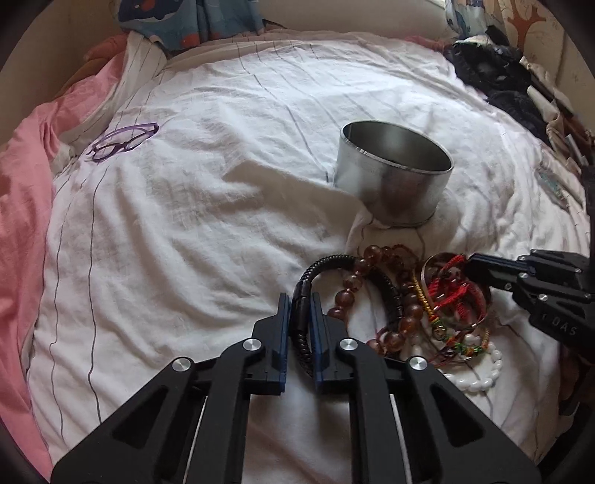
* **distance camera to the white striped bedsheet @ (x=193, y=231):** 14.9cm
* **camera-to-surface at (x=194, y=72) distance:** 44.1cm
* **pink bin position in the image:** not in frame
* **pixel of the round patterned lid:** round patterned lid not visible
